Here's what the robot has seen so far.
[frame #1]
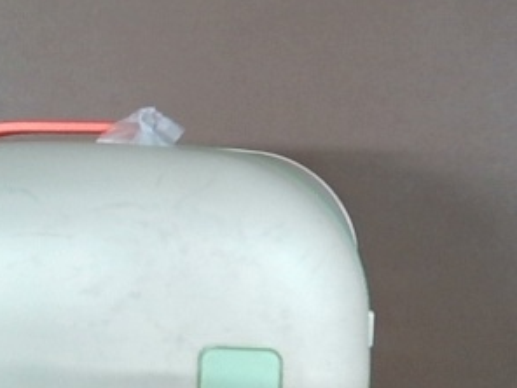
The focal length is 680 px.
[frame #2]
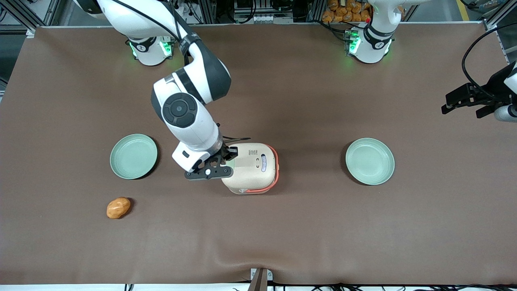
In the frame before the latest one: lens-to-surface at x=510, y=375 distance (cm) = 37.6
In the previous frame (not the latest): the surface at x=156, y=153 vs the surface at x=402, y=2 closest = surface at x=156, y=153
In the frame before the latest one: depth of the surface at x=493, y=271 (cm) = 37.4
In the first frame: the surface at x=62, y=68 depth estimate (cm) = 40.4
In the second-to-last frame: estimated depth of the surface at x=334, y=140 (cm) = 38.3
